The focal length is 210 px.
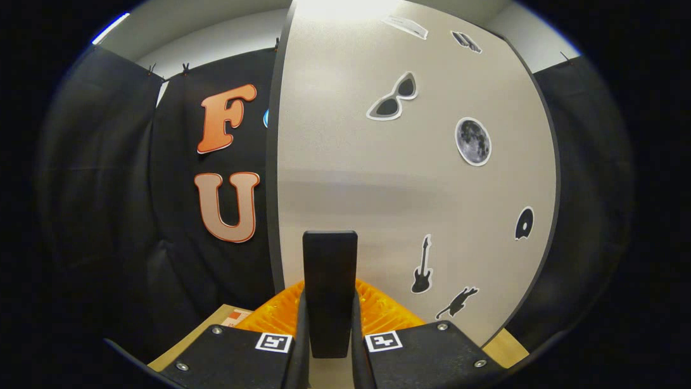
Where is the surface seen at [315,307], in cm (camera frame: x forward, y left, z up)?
(11.2, 1.8, -8.2)

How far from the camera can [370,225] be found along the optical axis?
6.08 inches

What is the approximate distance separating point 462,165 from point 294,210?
145 mm

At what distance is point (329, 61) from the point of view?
14.5cm

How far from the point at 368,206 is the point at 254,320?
117mm

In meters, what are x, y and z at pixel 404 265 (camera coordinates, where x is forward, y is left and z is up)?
(0.157, -0.049, -0.067)

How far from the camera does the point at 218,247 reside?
0.713m

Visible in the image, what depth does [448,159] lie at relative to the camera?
0.155 m

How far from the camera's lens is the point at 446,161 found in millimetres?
155

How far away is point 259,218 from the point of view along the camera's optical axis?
2.233 ft

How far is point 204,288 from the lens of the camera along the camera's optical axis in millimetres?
737

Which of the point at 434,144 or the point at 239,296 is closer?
the point at 434,144

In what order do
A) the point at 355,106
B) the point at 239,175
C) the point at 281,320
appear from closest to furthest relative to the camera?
the point at 281,320 → the point at 355,106 → the point at 239,175

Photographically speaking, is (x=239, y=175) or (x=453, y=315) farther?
(x=239, y=175)

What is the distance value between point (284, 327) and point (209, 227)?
81.5 centimetres

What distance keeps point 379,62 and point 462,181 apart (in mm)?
139

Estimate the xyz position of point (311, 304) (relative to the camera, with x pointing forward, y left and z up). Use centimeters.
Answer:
(11.2, 2.0, -7.9)

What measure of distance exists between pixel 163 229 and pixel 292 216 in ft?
3.122

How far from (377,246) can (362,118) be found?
11.3 cm

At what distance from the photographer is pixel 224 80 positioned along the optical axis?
2.221 feet

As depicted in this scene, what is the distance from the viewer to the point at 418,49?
0.480ft

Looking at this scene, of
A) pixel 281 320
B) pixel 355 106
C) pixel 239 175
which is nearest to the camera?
pixel 281 320
